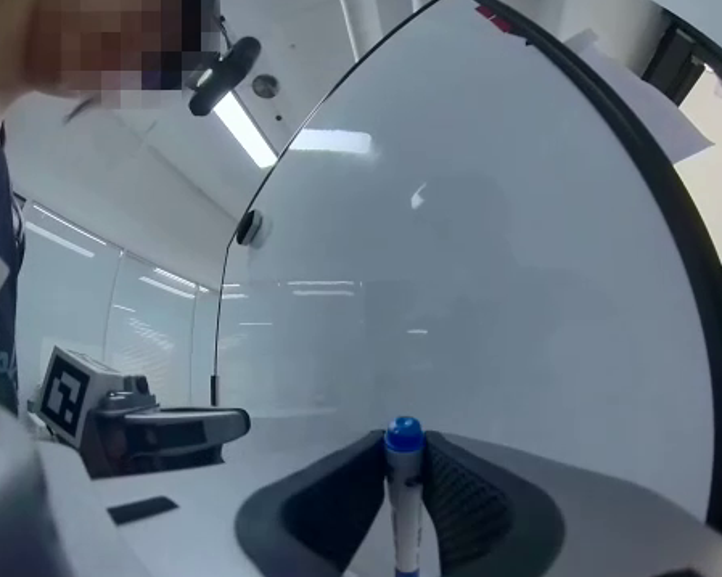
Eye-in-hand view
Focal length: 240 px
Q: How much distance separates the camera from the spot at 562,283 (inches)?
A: 4.2 in
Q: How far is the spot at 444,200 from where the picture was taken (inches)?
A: 7.2 in
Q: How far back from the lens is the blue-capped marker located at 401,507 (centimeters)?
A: 8.9 cm
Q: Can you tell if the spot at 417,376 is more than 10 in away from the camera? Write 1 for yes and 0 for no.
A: 0
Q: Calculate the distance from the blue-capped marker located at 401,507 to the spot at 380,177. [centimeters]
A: 28.4 cm
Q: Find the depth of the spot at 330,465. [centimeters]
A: 7.1 cm
